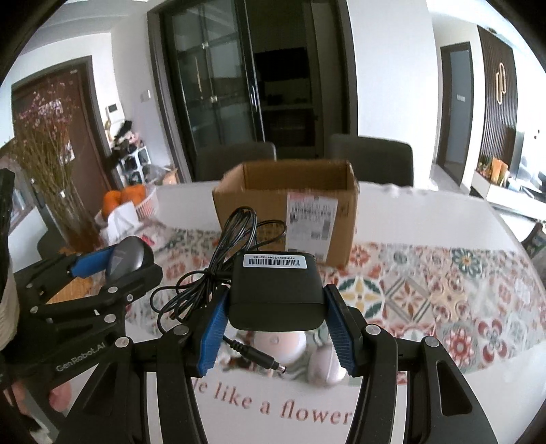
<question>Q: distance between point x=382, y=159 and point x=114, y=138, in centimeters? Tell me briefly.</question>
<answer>The distance from point x=382, y=159 to point x=114, y=138 is 224.8 cm.</answer>
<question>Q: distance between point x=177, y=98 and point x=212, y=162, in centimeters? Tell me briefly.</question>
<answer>The distance from point x=177, y=98 to point x=212, y=162 is 121.5 cm.</answer>
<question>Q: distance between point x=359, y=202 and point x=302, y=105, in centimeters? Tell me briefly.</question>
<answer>The distance from point x=359, y=202 to point x=302, y=105 is 142.8 cm.</answer>
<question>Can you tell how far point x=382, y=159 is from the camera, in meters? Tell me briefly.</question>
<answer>In camera coordinates, point x=382, y=159 has a depth of 0.721 m.</answer>
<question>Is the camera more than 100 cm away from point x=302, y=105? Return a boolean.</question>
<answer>true</answer>
